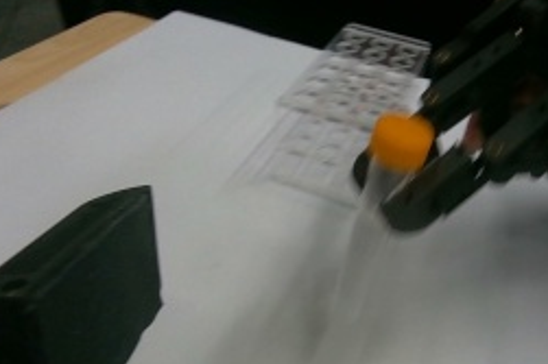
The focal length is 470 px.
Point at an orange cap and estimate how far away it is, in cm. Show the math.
Pixel: (404, 131)
Edge pixels: (372, 139), (431, 146)
Span in the image = √((431 - 372)² + (146 - 139)²) = 59 px
Physical span ≈ 2.1 cm
Distance from the camera = focal length × physical span / span in the image = 470 × 2.1 / 59 = 16.7 cm
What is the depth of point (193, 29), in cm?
55.6
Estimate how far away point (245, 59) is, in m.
0.517
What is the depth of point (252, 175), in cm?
37.4
